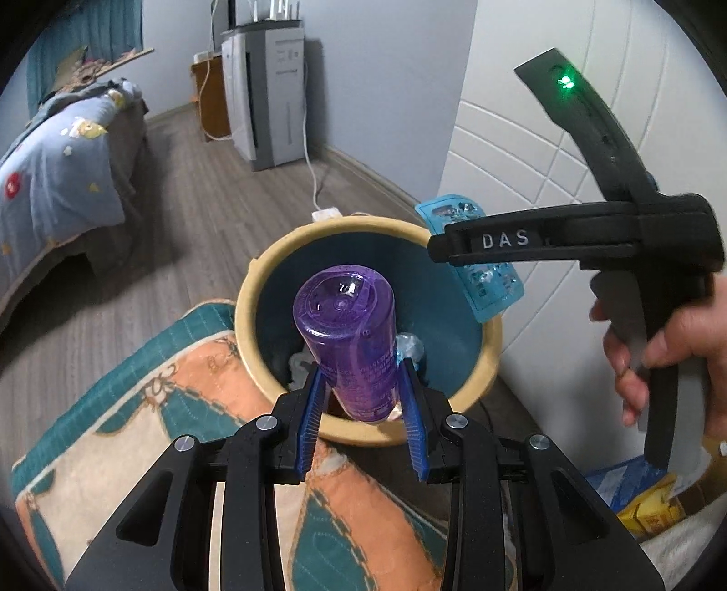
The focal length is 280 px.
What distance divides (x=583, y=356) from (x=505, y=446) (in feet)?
1.191

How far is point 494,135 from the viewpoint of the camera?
0.305m

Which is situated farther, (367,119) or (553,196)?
(367,119)

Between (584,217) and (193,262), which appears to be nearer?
(584,217)

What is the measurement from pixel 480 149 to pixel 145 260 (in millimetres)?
861

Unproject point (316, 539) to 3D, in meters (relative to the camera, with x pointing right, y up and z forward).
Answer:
(-0.034, -0.177, 0.144)

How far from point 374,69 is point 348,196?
1.354 feet

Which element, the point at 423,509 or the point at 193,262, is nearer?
the point at 423,509

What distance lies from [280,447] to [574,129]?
0.149 meters

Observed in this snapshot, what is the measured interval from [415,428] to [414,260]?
286mm

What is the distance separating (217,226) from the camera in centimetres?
73.1

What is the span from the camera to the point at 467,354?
27.8cm

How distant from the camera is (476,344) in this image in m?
0.261

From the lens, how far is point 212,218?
2.473 feet

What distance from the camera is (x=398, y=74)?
0.534m

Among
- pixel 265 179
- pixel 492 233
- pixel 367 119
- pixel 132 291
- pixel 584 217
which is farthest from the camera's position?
pixel 265 179

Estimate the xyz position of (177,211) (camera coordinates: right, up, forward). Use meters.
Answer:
(-0.643, 0.292, 0.783)

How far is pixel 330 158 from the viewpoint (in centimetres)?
96.1

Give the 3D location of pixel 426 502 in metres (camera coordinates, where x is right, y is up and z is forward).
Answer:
(0.099, -0.324, 0.343)

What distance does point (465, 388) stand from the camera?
210 millimetres

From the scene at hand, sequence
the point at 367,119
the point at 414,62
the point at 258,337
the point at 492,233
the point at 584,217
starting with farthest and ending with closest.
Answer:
1. the point at 367,119
2. the point at 414,62
3. the point at 258,337
4. the point at 492,233
5. the point at 584,217

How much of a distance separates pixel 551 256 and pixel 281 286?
0.270m

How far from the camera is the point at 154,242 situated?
0.679 m
